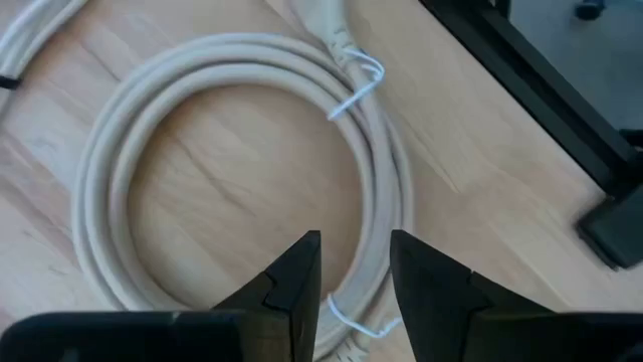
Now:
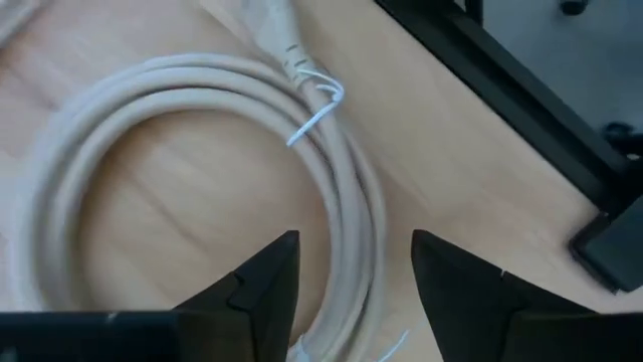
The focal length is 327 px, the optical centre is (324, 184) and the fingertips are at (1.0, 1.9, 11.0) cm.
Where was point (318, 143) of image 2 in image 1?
[358, 119]
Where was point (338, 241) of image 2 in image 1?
[370, 215]
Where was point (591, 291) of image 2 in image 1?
[595, 267]
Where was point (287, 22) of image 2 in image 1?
[336, 8]
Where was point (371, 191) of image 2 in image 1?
[403, 171]
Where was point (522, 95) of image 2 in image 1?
[544, 89]
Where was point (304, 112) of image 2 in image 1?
[345, 89]
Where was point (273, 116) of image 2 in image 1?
[317, 91]
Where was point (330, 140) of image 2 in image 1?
[369, 117]
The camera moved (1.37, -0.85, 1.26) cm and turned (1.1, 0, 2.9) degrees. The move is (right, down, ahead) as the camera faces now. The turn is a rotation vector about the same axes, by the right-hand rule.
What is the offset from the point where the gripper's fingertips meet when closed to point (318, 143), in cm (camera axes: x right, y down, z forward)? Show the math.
In image 1: (358, 119)
Lens distortion: small
With the camera's turn undone = (358, 119) rotated by (-1.1, 0, -2.9) degrees = (355, 124)
Shift in x = 355 - 318 = 37 px
Pixels from centre = 355 - 324 = 31 px
Depth = (focal length * move right - pixels from centre * move ahead) / shift = (327 * 1.37 - 31 * 1.26) / 37 = (447.99 - 39.06) / 37 = 408.93 / 37 = 11.1 cm
Right of the camera = (x - centre x) * depth / focal length = (318 - 324) * 11.1 / 327 = -0.2 cm
Down from the camera = (y - centre y) * depth / focal length = (143 - 184) * 11.1 / 327 = -1.4 cm
Offset = (right, down, depth) - fingertips = (-0.2, -1.4, 11.1) - (1.0, 1.9, 11.0) = (-1.2, -3.3, 0.1) cm
Would closing now pinch that exact spot? no
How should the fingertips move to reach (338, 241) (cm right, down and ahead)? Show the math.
In image 1: (370, 215)
Lens distortion: small
With the camera's turn undone = (370, 215) rotated by (-1.1, 0, -2.9) degrees = (372, 219)
Shift in x = 372 - 338 = 34 px
Pixels from centre = 372 - 324 = 48 px
Depth = (focal length * move right - pixels from centre * move ahead) / shift = (327 * 1.37 - 48 * 1.26) / 34 = (447.99 - 60.48) / 34 = 387.51 / 34 = 11.4 cm
Right of the camera = (x - centre x) * depth / focal length = (338 - 324) * 11.4 / 327 = 0.5 cm
Down from the camera = (y - centre y) * depth / focal length = (241 - 184) * 11.4 / 327 = 2.0 cm
Offset = (right, down, depth) - fingertips = (0.5, 2.0, 11.4) - (1.0, 1.9, 11.0) = (-0.5, 0.1, 0.4) cm
Would closing now pinch that exact spot? yes
